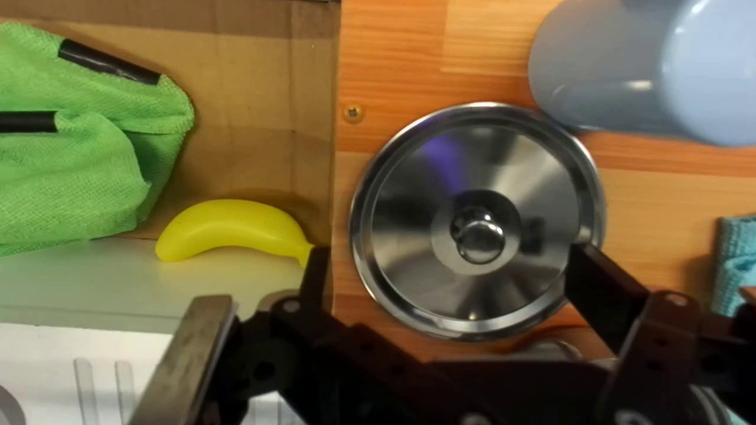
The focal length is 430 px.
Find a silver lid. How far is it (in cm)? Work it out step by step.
Location: (425, 254)
Edges: (410, 327), (540, 114)
Size in the image = √((540 - 410)² + (327 - 114)²) = 250 px
Real size ≈ 9.8 cm
Distance = focal length · real size / size in the image = 430 · 9.8 / 250 = 16.9 cm
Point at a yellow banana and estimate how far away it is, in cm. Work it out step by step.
Location: (234, 226)
Edges: (164, 229), (304, 235)
Size in the image = √((304 - 164)² + (235 - 229)²) = 140 px
Real size ≈ 8.3 cm
Distance = focal length · real size / size in the image = 430 · 8.3 / 140 = 25.5 cm
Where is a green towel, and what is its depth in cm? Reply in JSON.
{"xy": [77, 164], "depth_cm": 23.0}
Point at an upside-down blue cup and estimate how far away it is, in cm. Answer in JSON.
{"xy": [608, 69], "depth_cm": 10.7}
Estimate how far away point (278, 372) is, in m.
0.103
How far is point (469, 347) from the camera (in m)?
0.191
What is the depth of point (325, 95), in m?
0.253
